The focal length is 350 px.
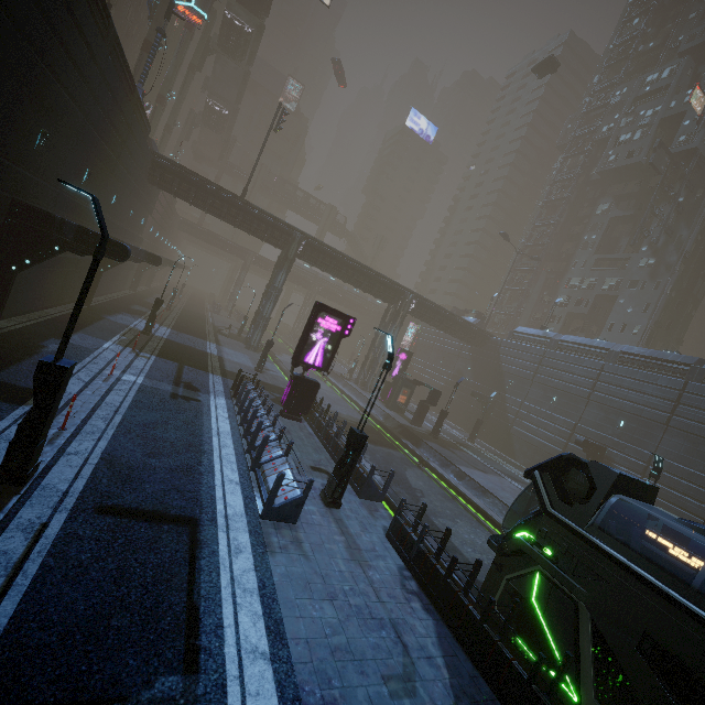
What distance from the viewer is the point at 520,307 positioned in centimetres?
5722

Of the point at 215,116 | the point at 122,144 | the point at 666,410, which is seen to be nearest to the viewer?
the point at 122,144

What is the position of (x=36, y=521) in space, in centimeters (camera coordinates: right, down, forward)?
(-553, 296, 617)

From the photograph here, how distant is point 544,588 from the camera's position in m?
8.13

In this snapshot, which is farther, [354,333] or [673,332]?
[354,333]

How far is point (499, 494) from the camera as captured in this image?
2088 centimetres

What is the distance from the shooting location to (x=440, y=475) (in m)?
21.8

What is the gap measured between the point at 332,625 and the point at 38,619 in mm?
4566

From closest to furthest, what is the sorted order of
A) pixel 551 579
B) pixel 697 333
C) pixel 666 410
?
pixel 551 579
pixel 666 410
pixel 697 333

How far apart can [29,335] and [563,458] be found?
19.4 metres

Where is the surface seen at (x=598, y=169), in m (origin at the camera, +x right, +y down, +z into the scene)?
(36.76, -27.38, 52.62)

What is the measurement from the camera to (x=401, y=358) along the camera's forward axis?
36.9 m

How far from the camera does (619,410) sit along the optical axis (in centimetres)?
2955

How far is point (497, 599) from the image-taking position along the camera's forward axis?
9.03m

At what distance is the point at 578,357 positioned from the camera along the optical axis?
33.8m

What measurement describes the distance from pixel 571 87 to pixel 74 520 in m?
108

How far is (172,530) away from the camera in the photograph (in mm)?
7293

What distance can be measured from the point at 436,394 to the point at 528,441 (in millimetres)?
12391

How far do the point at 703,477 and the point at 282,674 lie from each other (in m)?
31.0

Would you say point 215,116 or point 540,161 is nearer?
point 215,116

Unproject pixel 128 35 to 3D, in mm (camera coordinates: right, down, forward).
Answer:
(-27544, -38914, 43312)

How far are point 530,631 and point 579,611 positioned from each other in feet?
4.45

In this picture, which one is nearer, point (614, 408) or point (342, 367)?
point (614, 408)
